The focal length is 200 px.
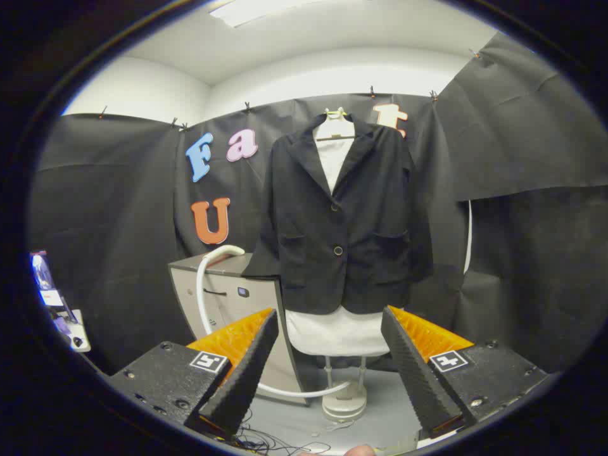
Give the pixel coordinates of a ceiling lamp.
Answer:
(251, 9)

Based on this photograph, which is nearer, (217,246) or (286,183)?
(286,183)

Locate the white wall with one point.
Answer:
(327, 73)

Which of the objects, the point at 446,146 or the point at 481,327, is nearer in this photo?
the point at 481,327

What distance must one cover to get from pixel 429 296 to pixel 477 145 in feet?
2.872

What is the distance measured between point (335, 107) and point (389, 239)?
0.962 meters

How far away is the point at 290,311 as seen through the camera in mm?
514

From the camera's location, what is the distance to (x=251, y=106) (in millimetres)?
1077

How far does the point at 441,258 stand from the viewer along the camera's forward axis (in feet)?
2.785

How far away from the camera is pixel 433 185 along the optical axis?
2.872ft

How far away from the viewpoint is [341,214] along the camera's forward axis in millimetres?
503

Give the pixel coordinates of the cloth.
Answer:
(111, 209)

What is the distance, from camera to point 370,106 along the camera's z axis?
0.930 m

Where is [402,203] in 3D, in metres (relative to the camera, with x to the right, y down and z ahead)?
(0.248, -0.073, 0.472)

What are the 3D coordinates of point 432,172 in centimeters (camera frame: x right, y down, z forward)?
(66.0, -34.2, 87.9)

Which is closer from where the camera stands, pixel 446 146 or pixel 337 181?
pixel 337 181

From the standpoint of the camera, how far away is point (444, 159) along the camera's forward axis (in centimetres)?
83.9

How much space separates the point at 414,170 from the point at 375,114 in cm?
69.8

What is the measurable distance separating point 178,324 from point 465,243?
1819mm

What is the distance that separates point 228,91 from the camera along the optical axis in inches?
46.35
